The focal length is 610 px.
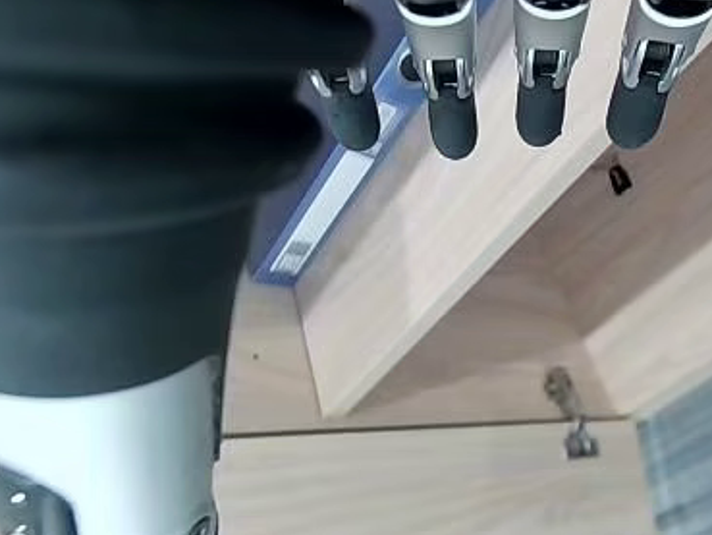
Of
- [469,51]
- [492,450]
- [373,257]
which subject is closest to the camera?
[469,51]

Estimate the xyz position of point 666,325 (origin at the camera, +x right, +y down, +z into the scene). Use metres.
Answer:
(0.342, 0.063, 0.642)

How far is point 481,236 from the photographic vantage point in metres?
0.372

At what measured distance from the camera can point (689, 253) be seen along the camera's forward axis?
629 mm

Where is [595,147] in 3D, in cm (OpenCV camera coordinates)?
(13.0, -6.5, 32.1)

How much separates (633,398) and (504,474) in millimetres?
217

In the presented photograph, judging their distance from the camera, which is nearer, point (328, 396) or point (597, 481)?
point (328, 396)

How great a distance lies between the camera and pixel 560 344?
0.678m

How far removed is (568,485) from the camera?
59.2 cm

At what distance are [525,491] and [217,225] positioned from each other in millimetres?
568

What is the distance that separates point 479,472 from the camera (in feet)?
1.744

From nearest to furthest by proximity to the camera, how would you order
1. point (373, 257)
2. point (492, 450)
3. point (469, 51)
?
point (469, 51), point (373, 257), point (492, 450)

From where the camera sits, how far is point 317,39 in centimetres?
5.9

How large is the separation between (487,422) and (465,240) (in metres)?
0.246

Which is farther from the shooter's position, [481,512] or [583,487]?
[583,487]

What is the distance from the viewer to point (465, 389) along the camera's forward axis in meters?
0.564

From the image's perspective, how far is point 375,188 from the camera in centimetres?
46.9

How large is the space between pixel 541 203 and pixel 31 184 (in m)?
0.330

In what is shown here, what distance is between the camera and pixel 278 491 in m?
0.426

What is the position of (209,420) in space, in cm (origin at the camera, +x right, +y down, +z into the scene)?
(-1.6, 1.7, 6.8)

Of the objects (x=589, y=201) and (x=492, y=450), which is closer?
(x=492, y=450)

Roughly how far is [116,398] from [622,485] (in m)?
0.701

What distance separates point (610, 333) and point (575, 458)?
16.5cm
